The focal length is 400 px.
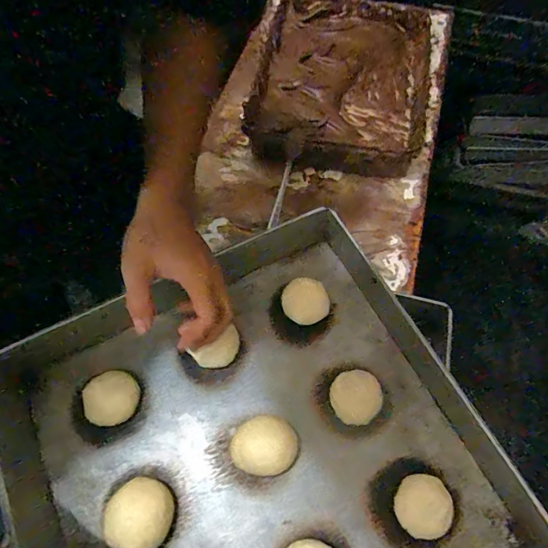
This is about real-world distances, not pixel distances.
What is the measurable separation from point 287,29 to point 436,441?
0.736 m

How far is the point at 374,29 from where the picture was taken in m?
0.767

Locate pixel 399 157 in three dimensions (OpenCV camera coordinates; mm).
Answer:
(211, -193, 665)

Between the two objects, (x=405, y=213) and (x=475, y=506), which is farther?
(x=405, y=213)

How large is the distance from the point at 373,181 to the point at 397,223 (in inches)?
3.56

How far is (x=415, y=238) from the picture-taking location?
1.951 ft

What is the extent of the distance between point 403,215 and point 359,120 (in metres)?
0.214

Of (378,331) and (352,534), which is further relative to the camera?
(378,331)

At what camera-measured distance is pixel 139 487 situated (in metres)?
0.376

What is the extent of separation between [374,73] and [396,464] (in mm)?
674

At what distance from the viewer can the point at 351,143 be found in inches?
27.69

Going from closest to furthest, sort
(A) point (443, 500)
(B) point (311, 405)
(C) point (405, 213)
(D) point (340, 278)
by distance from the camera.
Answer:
(A) point (443, 500), (B) point (311, 405), (D) point (340, 278), (C) point (405, 213)

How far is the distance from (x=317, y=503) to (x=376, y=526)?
0.200 feet

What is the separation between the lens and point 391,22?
0.769 meters

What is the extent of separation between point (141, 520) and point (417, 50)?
831 mm

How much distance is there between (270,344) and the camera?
1.547 ft

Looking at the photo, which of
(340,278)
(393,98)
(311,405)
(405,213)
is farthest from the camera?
(393,98)

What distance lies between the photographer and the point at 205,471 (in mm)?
406

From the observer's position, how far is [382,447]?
40.1 centimetres

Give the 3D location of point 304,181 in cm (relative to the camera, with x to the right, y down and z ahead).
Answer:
(5.1, -14.9, 66.2)

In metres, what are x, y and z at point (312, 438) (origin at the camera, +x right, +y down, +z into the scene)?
(0.042, 0.179, 0.419)

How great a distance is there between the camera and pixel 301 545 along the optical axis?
13.81 inches
